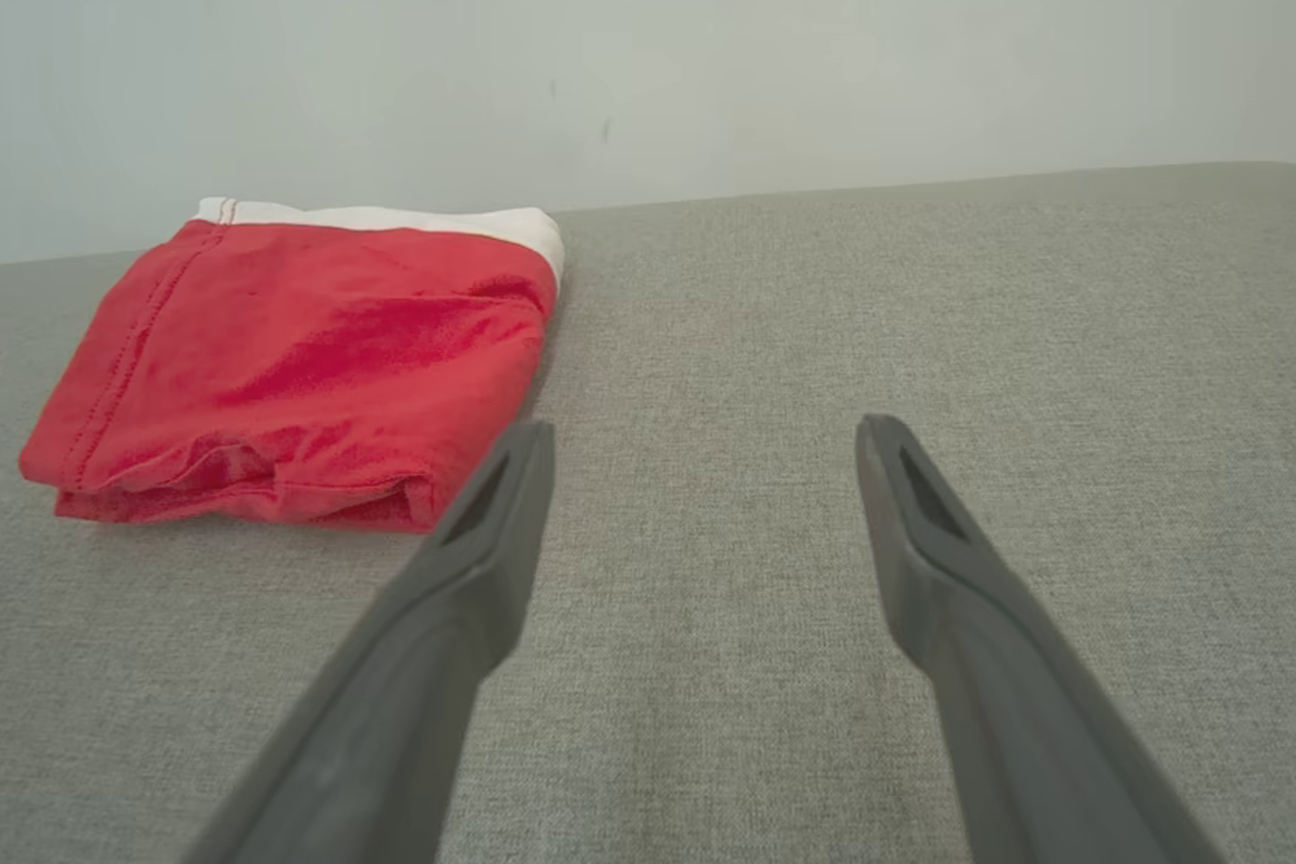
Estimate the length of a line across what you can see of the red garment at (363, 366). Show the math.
Actual size: about 16.1 cm
Edges: (73, 357), (533, 372)
Size in the image = sqrt((533 - 73)^2 + (372 - 357)^2) = 460 px
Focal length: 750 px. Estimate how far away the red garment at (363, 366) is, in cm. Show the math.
Depth = focal length * actual size / size in the image = 750 * 16.1 / 460 = 26.3 cm
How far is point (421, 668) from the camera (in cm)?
7.1
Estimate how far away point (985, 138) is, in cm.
57.8
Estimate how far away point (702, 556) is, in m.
0.22
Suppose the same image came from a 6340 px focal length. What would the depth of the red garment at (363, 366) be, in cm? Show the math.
Depth = focal length * actual size / size in the image = 6340 * 16.1 / 460 = 221.9 cm
